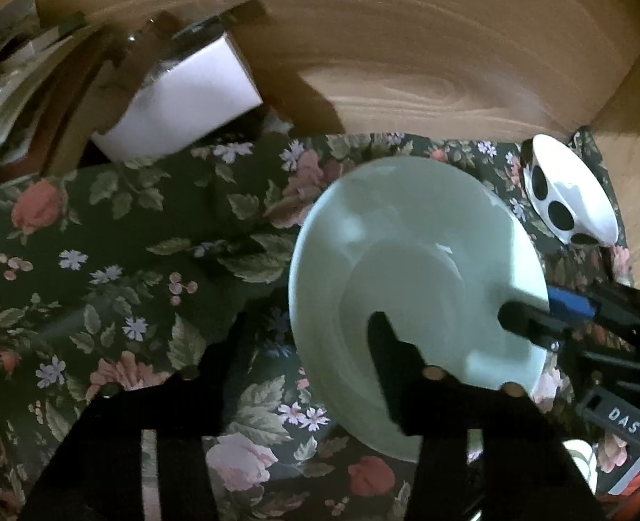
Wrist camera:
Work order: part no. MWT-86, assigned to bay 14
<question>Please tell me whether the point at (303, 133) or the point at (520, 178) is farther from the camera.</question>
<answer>the point at (520, 178)</answer>
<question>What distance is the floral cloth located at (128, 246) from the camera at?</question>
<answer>85mm</answer>
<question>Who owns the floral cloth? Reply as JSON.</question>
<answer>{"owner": null, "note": "can't tell from the photo"}</answer>
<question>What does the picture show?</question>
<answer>A robot gripper's black fingers reach toward a large pale green dish on a dark floral cloth, with a spotted white bowl, a white box and another black gripper nearby.</answer>
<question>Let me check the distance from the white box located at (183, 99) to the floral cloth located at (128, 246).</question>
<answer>58mm</answer>
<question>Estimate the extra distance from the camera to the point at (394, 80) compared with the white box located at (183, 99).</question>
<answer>87mm</answer>
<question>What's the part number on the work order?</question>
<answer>The part number is MWT-86.</answer>
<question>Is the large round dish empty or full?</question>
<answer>The large round dish is empty.</answer>
